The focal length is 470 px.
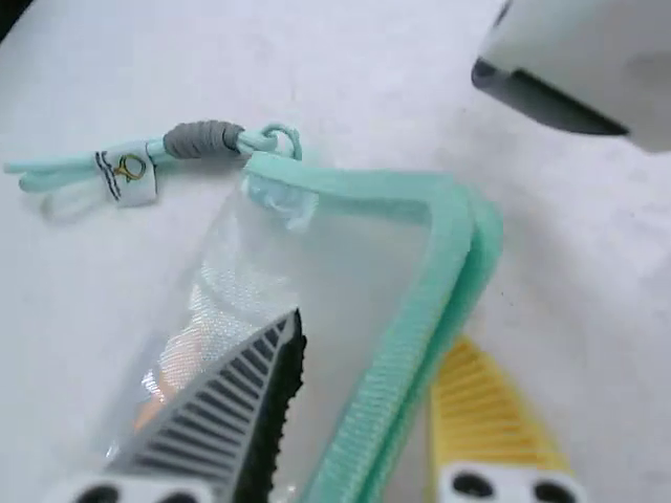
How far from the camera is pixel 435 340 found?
0.367 ft

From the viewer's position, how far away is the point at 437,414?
0.320ft

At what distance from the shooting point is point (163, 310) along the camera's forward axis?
207 mm

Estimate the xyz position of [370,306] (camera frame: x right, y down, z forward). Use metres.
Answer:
(0.011, 0.019, 0.157)

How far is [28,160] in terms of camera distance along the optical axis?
0.904 feet

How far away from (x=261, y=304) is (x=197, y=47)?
0.167 meters

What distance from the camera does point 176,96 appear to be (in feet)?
0.837

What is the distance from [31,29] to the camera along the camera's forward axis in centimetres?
32.9

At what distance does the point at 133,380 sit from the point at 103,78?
185 mm

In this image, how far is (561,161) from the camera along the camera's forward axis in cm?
17.3

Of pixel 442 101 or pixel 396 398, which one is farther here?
pixel 442 101

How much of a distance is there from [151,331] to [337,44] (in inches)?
6.28

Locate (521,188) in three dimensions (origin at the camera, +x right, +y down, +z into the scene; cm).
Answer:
(6.8, -2.3, 17.4)

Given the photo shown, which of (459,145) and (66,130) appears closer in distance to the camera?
(459,145)

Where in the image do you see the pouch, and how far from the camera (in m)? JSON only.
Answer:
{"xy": [316, 263], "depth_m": 0.170}

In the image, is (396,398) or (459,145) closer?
(396,398)

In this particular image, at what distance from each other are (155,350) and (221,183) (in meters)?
0.080

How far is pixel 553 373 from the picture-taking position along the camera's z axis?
15.0cm
